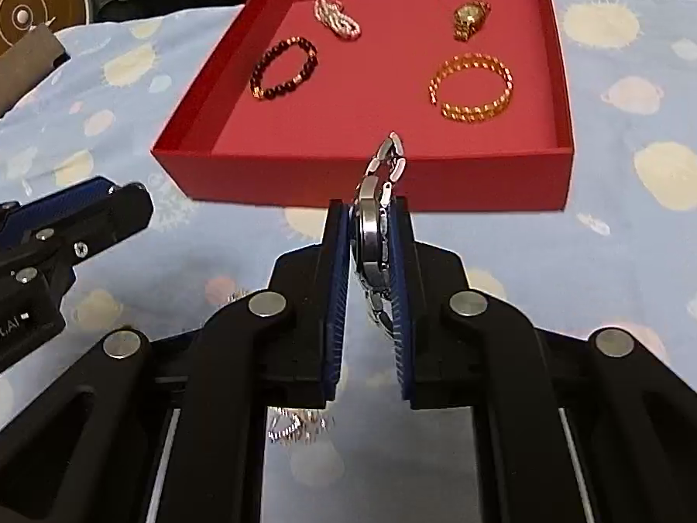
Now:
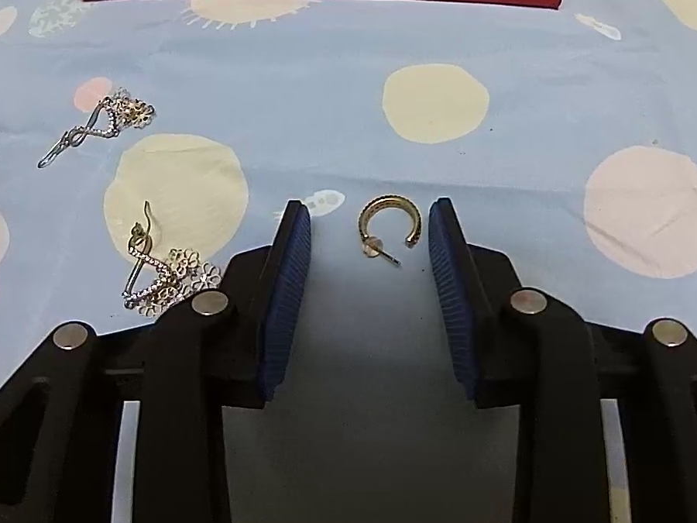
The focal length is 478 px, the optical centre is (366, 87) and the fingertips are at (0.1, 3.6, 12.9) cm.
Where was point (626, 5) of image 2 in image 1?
[618, 198]
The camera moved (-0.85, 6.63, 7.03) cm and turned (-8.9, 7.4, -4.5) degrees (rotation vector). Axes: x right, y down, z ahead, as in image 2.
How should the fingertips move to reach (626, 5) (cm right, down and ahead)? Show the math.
Same point in image 1: (618, 198)
Lens distortion: too large to triangulate
Estimated depth ≈ 17.7 cm
Right of the camera ≈ 10.9 cm
Down from the camera ≈ -3.4 cm
Offset = (right, down, depth) − fingertips = (10.9, -3.4, 17.7) − (0.1, 3.6, 12.9) = (10.8, -7.0, 4.8) cm
Between the fingers? no
